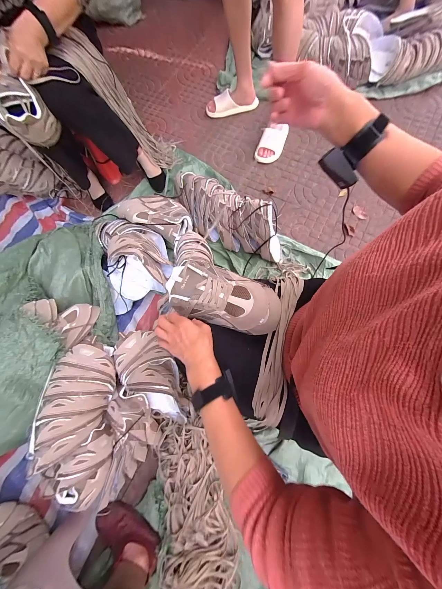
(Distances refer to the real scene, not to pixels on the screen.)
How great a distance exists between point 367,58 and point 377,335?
5.077ft

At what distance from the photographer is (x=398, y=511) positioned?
127 mm

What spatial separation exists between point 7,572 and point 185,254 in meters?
1.006

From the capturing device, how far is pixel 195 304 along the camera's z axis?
44.2 centimetres

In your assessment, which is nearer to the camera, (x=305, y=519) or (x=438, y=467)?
(x=438, y=467)

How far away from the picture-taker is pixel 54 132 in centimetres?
63.3

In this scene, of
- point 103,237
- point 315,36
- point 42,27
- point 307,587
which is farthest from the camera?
point 315,36

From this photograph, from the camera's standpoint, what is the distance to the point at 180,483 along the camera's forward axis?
649mm

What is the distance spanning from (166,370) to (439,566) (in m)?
0.611

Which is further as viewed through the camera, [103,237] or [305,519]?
[103,237]

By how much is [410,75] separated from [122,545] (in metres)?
2.234

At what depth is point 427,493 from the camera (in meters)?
0.123

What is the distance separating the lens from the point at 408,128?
3.415 feet

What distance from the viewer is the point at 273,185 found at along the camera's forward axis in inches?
39.54

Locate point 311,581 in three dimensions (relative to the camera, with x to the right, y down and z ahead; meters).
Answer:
(0.070, 0.222, 0.159)

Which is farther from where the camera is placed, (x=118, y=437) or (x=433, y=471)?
(x=118, y=437)

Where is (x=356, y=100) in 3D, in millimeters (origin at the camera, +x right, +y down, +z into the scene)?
(201, -288, 306)

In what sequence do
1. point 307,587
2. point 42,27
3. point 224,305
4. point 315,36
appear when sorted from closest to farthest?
point 307,587, point 224,305, point 42,27, point 315,36

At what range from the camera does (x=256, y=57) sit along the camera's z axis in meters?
1.204

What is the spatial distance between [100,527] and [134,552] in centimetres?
13.2

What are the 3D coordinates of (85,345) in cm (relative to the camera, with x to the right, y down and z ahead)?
(-40.2, 15.0, 61.0)

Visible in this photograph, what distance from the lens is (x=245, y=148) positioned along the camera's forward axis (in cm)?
107.0

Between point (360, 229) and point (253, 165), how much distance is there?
59.7cm
